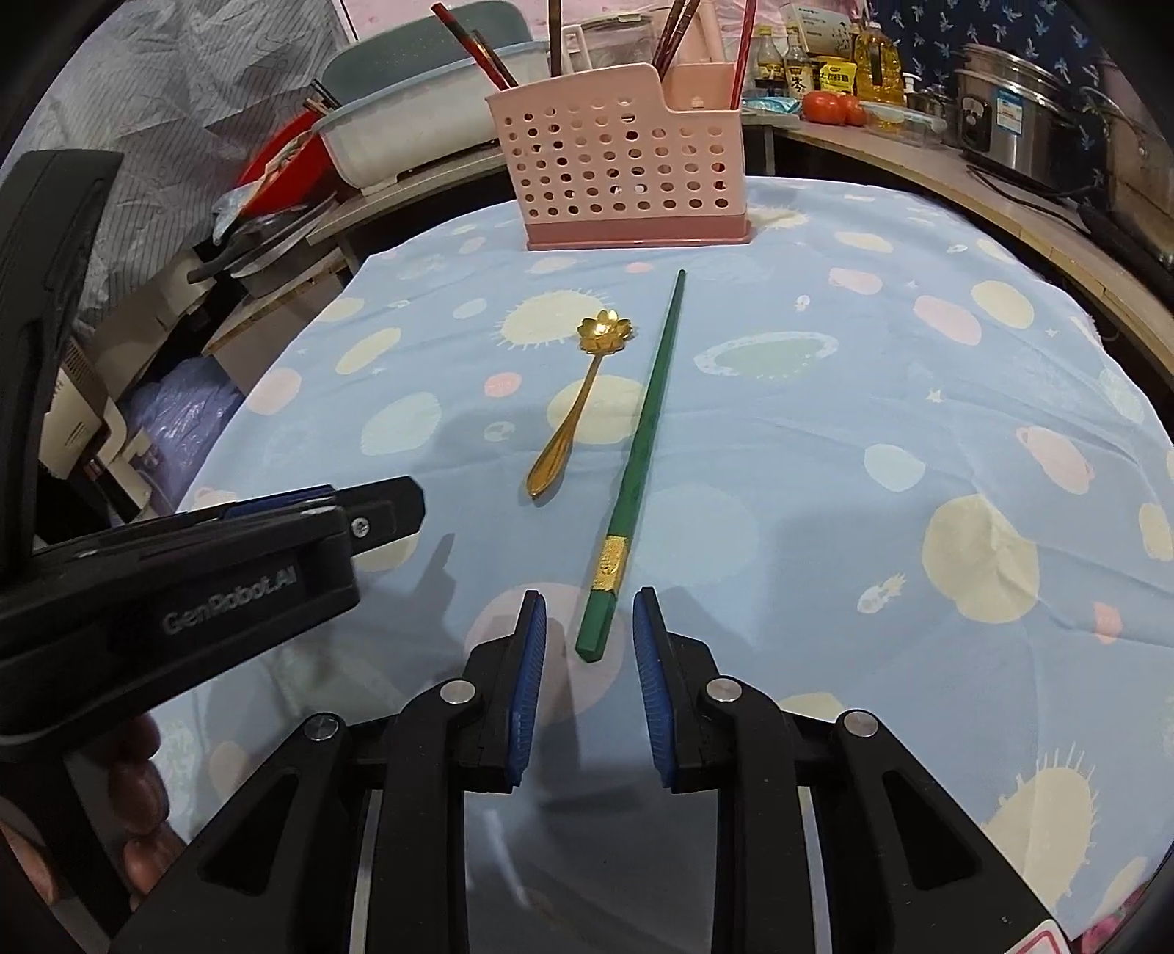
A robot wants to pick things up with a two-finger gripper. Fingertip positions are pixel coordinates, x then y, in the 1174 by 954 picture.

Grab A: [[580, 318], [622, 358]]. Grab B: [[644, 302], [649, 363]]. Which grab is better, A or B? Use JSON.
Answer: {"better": "A", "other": "misses"}

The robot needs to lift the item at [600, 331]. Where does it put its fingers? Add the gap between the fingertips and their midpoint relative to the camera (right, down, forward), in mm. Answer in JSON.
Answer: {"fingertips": [[600, 368], [604, 307]], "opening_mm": 61, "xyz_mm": [6, -82, 225]}

